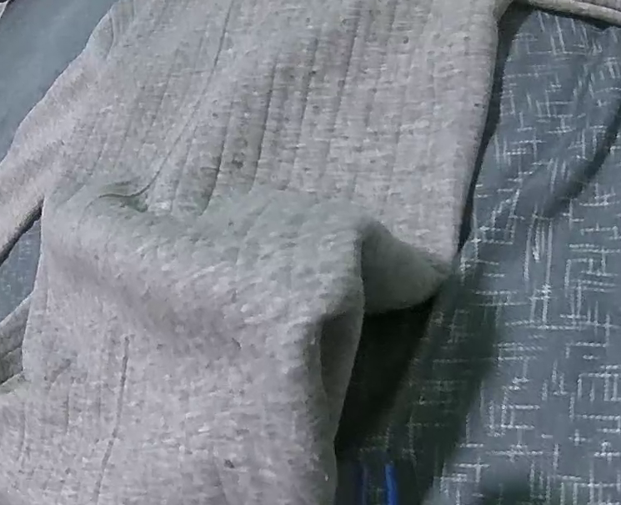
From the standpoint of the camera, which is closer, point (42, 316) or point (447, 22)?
point (447, 22)

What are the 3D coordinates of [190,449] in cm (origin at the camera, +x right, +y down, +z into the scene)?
(-4.7, 7.3, 18.2)

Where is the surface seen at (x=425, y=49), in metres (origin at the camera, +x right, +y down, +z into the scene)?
(0.054, -0.103, 0.238)

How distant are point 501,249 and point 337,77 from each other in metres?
0.127

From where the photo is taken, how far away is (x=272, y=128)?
0.871 ft

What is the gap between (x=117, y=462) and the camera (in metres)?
0.212

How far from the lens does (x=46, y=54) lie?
0.641 m

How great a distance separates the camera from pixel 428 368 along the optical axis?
0.185 meters

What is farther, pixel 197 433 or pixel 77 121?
pixel 77 121

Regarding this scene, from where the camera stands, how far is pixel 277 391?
16.6 centimetres

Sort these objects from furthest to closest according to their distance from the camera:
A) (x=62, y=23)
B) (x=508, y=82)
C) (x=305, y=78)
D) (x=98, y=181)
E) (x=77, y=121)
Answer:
1. (x=62, y=23)
2. (x=77, y=121)
3. (x=98, y=181)
4. (x=305, y=78)
5. (x=508, y=82)

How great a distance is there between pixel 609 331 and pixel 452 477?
0.077 m

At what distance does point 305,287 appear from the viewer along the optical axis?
170mm

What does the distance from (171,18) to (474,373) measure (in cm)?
35.8

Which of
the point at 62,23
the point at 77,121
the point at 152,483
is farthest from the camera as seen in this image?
the point at 62,23

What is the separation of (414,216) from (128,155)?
0.682 feet

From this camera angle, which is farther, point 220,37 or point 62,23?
point 62,23

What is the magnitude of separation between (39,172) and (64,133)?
0.146ft

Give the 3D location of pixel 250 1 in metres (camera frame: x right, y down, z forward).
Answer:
(-0.046, -0.180, 0.334)

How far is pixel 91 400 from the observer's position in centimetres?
24.1

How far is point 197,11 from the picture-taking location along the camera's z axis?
36.6 cm

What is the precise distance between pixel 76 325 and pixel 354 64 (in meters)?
0.206

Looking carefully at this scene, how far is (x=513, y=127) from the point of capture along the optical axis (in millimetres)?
217
